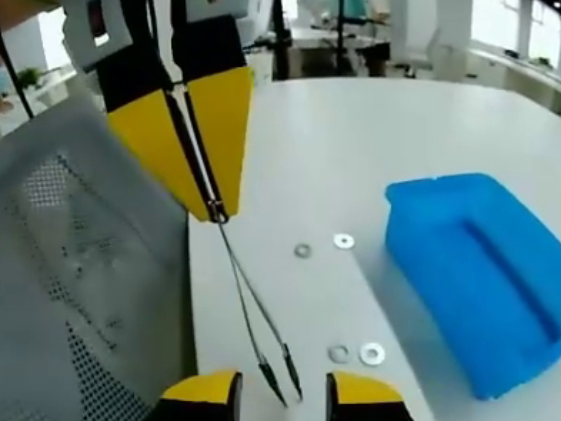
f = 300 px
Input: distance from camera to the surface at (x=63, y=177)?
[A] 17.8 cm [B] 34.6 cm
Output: [A] 17.8 cm
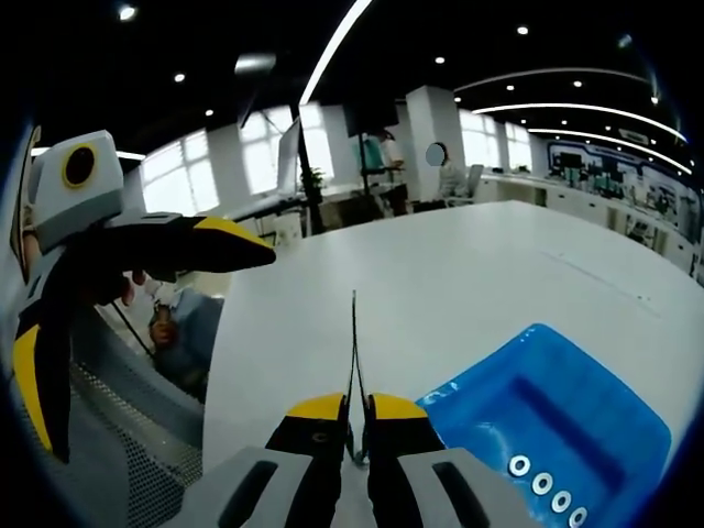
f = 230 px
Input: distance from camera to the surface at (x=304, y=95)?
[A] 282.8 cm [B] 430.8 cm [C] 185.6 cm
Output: [A] 282.8 cm
